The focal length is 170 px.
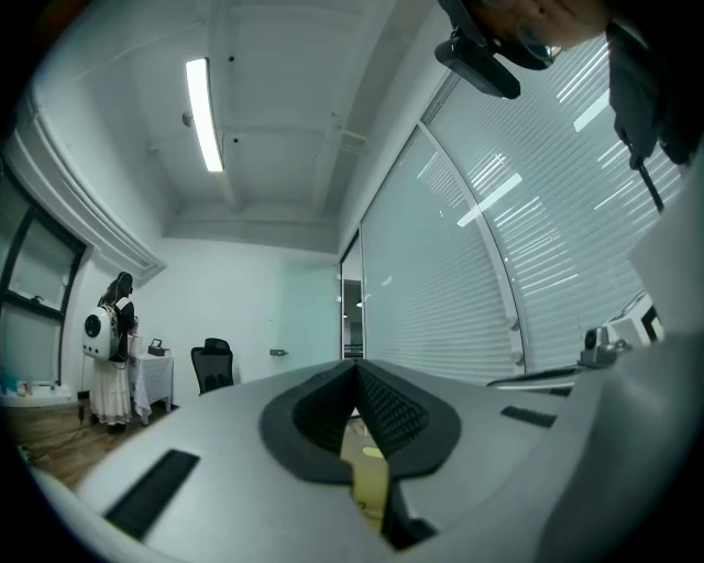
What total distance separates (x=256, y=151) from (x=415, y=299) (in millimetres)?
2333

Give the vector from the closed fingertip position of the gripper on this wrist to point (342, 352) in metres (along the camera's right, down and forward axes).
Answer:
(-0.161, 0.822, 1.778)

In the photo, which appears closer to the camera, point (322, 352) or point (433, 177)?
point (433, 177)

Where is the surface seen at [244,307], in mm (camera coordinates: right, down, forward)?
(-1278, 321, 1696)

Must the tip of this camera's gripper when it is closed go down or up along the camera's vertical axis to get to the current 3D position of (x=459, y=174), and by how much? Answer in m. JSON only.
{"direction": "up", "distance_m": 0.458}

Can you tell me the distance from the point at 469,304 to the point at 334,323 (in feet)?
5.49

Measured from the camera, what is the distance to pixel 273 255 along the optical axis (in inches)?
79.57

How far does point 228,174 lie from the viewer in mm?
1614

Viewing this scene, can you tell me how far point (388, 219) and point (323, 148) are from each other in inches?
54.81

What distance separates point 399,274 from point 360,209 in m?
0.98

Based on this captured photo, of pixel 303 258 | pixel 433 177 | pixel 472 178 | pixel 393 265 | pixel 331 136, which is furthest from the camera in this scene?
pixel 303 258

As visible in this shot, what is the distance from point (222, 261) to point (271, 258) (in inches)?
25.02

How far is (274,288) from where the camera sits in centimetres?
188.5

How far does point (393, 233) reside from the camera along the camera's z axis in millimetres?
1008

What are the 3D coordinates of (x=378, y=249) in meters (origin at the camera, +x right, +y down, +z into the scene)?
(0.171, -0.223, 1.185)

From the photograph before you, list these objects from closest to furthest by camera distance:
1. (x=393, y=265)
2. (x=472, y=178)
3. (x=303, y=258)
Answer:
(x=472, y=178) → (x=393, y=265) → (x=303, y=258)

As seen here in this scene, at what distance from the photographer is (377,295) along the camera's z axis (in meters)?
1.12

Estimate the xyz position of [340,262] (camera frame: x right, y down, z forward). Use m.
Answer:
(-0.206, -0.240, 2.263)

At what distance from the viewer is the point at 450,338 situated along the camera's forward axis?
54.2cm

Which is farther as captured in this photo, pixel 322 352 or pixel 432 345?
pixel 322 352

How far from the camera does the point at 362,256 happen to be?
1.46 meters

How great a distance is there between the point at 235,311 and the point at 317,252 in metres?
1.28

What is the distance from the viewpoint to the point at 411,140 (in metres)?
0.81

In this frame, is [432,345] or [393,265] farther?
[393,265]

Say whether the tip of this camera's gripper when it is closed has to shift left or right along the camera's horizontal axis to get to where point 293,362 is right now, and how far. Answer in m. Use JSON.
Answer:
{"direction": "left", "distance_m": 0.702}

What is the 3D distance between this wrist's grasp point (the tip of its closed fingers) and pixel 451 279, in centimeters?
58.4

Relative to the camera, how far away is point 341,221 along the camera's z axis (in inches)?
92.67
